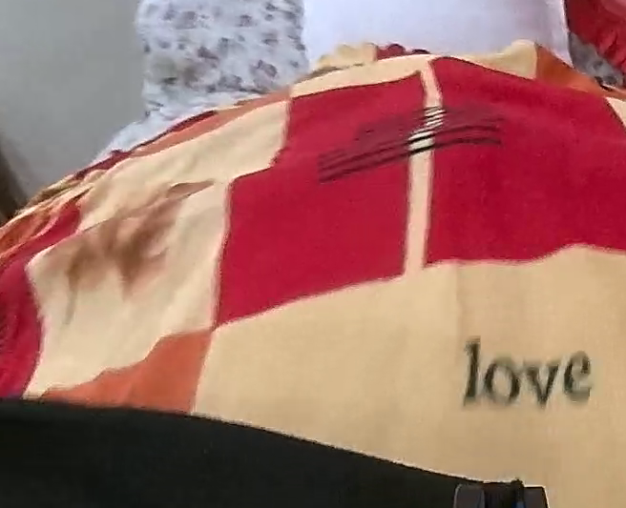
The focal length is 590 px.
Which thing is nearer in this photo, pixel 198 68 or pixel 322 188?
pixel 322 188

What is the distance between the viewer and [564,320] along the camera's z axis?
21.2cm

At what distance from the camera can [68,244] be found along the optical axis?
1.525 ft

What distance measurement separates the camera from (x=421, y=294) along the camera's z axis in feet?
0.852

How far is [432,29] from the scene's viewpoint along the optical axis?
743 mm

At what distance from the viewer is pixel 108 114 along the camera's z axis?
1.580m

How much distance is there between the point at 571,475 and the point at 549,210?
0.126m

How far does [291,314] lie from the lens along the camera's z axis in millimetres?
298

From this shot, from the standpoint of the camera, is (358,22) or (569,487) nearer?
(569,487)

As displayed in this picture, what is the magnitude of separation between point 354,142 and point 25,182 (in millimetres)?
1810

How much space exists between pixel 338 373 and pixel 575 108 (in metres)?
0.216

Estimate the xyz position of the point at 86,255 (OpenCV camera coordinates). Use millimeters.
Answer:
(-183, -5, 448)

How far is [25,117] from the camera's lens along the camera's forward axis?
1.675m

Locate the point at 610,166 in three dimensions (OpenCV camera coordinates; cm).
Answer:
(13.7, -4.6, 25.2)

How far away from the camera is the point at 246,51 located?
979 mm

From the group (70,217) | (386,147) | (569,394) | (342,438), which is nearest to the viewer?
(569,394)

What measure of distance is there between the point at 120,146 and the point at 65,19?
25.01 inches

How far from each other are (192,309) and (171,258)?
5.0 centimetres

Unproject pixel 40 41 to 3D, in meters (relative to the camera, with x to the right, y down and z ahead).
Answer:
(-0.819, -0.623, 1.499)

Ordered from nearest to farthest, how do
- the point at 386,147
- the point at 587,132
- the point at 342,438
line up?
the point at 342,438, the point at 587,132, the point at 386,147

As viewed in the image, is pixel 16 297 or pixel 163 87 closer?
pixel 16 297

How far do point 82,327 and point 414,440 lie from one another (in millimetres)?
309

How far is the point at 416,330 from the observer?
0.817 feet
